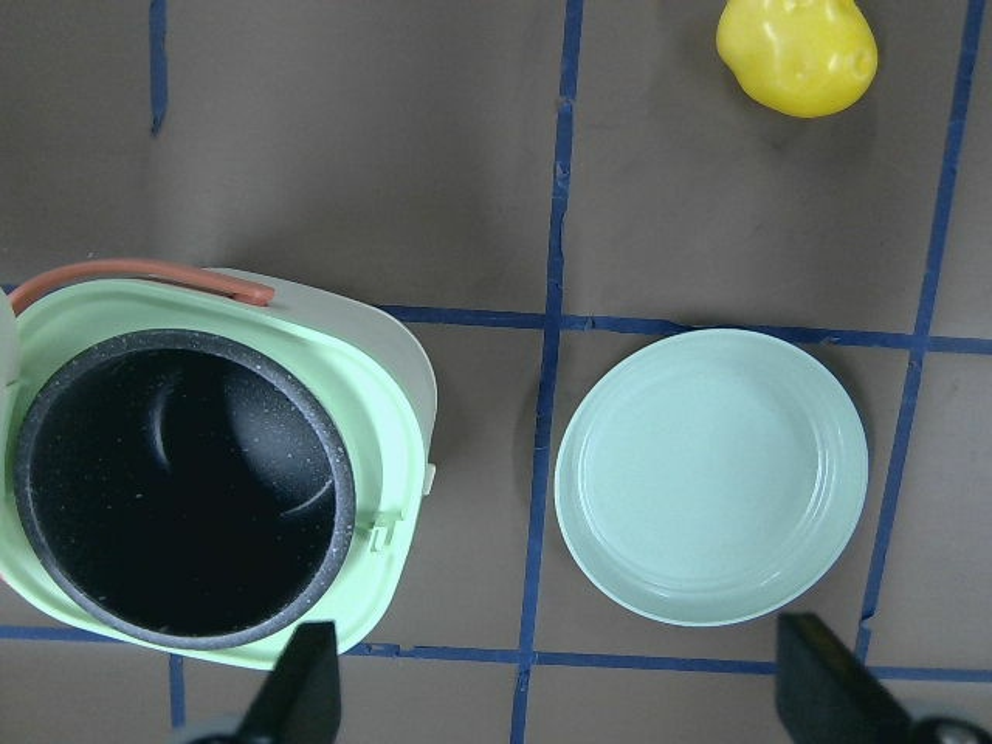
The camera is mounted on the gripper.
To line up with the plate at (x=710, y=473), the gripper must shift right.
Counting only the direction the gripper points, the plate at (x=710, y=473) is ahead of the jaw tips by 31 cm.
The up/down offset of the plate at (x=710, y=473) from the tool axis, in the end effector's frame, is 4 cm down.
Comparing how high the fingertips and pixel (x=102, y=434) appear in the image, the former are lower.
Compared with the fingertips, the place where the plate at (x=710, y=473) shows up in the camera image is higher.
